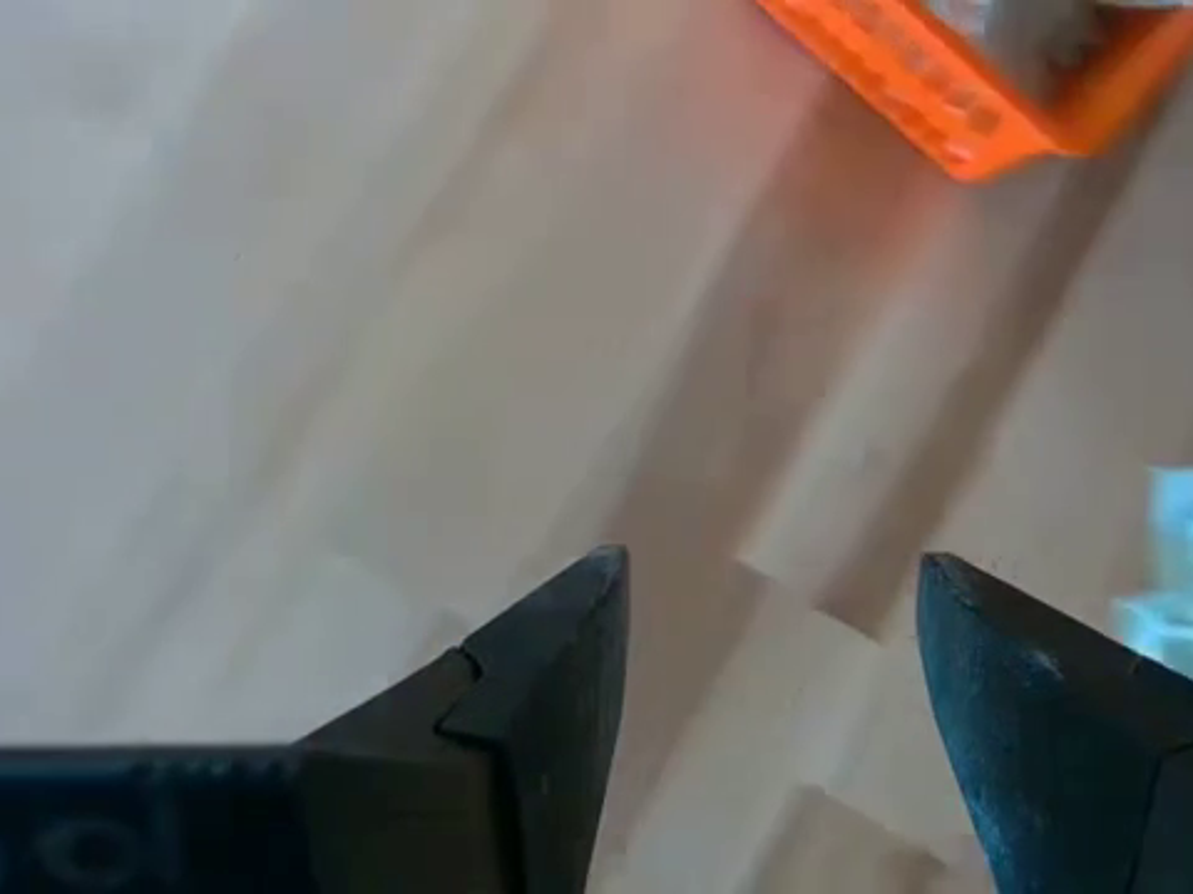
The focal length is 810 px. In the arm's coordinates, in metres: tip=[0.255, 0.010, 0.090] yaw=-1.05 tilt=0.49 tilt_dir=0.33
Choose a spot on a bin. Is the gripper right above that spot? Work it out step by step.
Bin: at (968, 73)
Spot straight below the gripper: (712, 579)
Error right in the picture: about 0.047 m
Error up in the picture: about 0.104 m
Picture right, in the arm's axes = (cos(yaw), sin(yaw)) = (cos(-1.05), sin(-1.05)) = (0.498, -0.867)
Picture up, in the arm's axes = (-sin(yaw), cos(yaw)) = (0.867, 0.498)
Move = error right * picture right + error up * picture up = 0.047 * (0.498, -0.867) + 0.104 * (0.867, 0.498) = (0.114, 0.011) m
Target = tip + move = (0.255, 0.010) + (0.114, 0.011) = (0.369, 0.021) m
Length of the move = sqrt(0.114^2 + 0.011^2) = 0.115 m
Lined up (within 0.02 m)? 0.115 >= 0.02, so no
